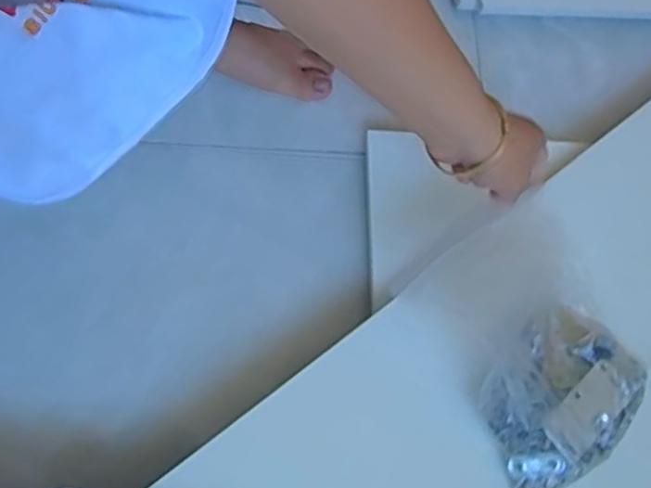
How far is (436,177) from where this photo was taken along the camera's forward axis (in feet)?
1.89

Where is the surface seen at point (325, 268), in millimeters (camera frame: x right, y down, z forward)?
(1, 21, 581)

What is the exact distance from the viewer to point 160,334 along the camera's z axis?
563mm

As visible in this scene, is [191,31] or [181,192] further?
[181,192]

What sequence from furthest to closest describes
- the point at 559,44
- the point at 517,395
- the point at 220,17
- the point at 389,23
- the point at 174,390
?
the point at 559,44 > the point at 174,390 > the point at 517,395 > the point at 220,17 > the point at 389,23

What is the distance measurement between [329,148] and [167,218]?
15.6cm

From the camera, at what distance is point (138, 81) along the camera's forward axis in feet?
1.45

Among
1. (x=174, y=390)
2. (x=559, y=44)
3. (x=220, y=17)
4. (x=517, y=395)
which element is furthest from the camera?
(x=559, y=44)

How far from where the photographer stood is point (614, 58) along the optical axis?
0.68 m

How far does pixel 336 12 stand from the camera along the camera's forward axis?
0.36 m

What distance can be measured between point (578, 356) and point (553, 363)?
0.064 ft

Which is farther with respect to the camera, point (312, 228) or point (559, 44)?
point (559, 44)

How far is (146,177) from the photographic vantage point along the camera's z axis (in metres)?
0.59

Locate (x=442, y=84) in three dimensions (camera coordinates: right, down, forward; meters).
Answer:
(0.072, -0.097, 0.397)

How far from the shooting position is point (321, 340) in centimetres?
56.5

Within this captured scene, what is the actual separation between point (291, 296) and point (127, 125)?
0.664ft

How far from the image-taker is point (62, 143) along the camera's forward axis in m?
0.43

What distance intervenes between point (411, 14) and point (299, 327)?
290 mm

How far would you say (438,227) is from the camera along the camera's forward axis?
56.8 centimetres

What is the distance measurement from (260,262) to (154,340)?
0.11m

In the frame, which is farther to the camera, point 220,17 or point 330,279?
point 330,279

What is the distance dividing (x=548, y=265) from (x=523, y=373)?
0.08m

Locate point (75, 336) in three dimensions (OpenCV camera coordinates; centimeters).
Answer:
(-19.7, 7.3, 55.3)
